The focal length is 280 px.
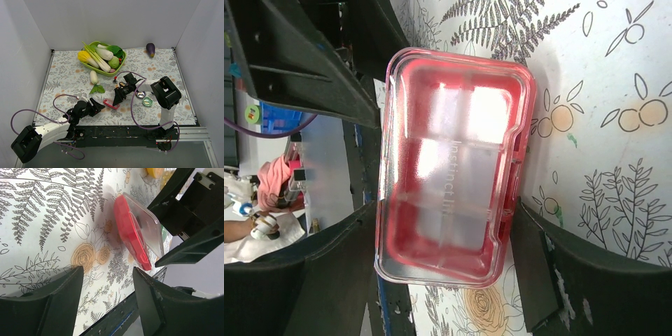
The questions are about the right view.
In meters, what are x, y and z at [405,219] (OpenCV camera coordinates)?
(-0.021, 0.023, 0.133)

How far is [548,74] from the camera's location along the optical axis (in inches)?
5.28

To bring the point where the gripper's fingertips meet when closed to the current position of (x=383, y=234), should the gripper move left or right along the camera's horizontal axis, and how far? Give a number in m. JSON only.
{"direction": "left", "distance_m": 0.030}

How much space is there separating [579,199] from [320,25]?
208mm

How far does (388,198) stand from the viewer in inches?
5.05

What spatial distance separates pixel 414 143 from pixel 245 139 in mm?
2348

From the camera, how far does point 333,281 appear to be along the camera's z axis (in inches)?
3.40

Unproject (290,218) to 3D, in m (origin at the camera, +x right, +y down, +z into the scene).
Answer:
(-0.583, 0.174, 1.010)

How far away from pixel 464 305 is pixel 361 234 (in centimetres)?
12.0

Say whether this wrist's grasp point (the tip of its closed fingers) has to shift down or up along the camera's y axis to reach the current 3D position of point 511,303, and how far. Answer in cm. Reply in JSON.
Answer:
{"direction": "down", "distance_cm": 5.8}

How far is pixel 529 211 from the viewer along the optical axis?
0.408 feet

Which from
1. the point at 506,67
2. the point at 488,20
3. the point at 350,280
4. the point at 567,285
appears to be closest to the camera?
the point at 567,285

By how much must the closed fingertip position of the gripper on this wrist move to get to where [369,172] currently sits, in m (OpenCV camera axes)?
(-0.095, -0.017, 0.186)

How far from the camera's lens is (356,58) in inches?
8.81

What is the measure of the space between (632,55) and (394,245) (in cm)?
12.9

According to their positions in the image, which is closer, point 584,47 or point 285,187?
point 584,47

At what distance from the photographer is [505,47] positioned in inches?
6.08

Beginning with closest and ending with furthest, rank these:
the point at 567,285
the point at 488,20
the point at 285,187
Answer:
the point at 567,285 < the point at 488,20 < the point at 285,187

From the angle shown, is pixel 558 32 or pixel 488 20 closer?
pixel 558 32

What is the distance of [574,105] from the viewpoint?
12.4cm

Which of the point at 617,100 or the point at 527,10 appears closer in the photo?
the point at 617,100

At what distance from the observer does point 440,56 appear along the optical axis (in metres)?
0.12

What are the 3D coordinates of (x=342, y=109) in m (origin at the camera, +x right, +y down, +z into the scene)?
(-0.064, -0.037, 0.167)

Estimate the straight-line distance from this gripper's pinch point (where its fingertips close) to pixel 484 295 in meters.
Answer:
0.07

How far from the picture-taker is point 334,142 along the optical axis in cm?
45.7

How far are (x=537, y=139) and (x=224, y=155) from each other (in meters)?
2.31

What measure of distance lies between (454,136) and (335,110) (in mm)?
87
